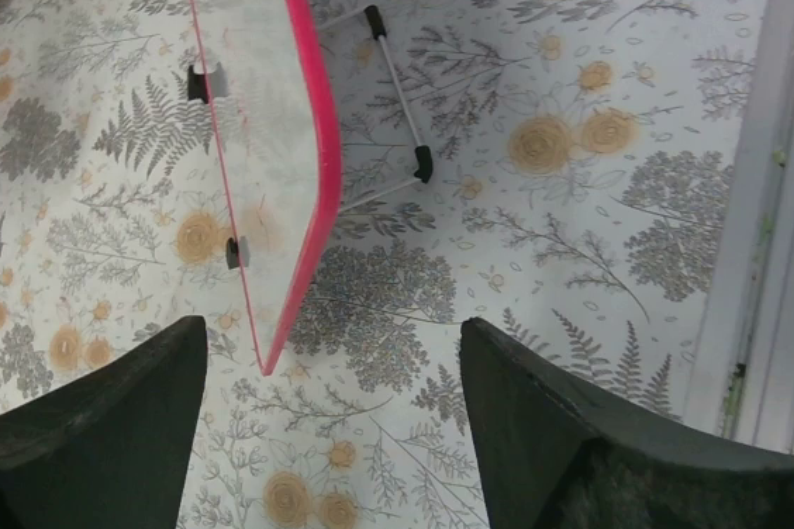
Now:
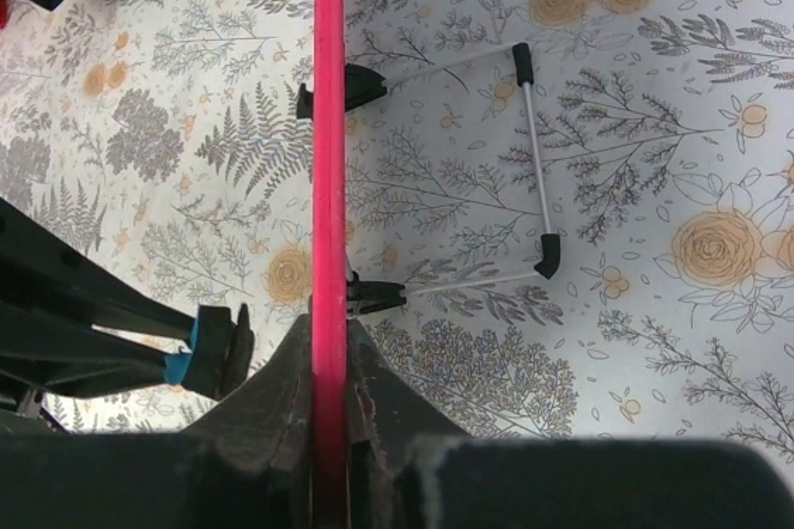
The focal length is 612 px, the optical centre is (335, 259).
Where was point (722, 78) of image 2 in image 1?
[525, 19]
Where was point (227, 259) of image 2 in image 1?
[136, 236]
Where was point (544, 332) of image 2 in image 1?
[422, 237]
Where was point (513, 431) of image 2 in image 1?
[408, 323]
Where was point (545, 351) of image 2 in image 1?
[425, 252]
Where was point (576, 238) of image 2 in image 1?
[436, 157]
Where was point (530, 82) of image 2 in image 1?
[384, 36]
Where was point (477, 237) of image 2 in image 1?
[358, 172]
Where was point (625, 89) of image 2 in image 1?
[457, 37]
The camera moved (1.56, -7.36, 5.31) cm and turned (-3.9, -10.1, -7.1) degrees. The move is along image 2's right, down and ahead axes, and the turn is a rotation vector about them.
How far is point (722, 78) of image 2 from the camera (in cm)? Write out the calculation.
Match in image 1: (525, 19)
Lens distortion: small
Without the rotation = (525, 19) rotated by (3.9, 10.1, 7.1) degrees = (695, -17)
Parallax in y = -17 − 78 = -95 px
Pixels from centre = -17 − 259 = -276 px
Depth = (focal length × move down − pixels from centre × move ahead) / parallax = (612 × (-7.36) − (-276) × 5.31) / (-95) = (-4504.32 − (-1465.56)) / (-95) = -3038.76 / (-95) = 32.0 cm
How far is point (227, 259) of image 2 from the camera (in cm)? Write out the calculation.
Match in image 1: (136, 236)
Lens distortion: small
Without the rotation = (136, 236) rotated by (3.9, 10.1, 7.1) degrees = (256, 179)
Parallax in y = 179 − 259 = -80 px
Pixels from centre = 179 − 259 = -80 px
Depth = (focal length × move down − pixels from centre × move ahead) / parallax = (612 × (-7.36) − (-80) × 5.31) / (-80) = (-4504.32 − (-424.8)) / (-80) = -4079.52 / (-80) = 51.0 cm
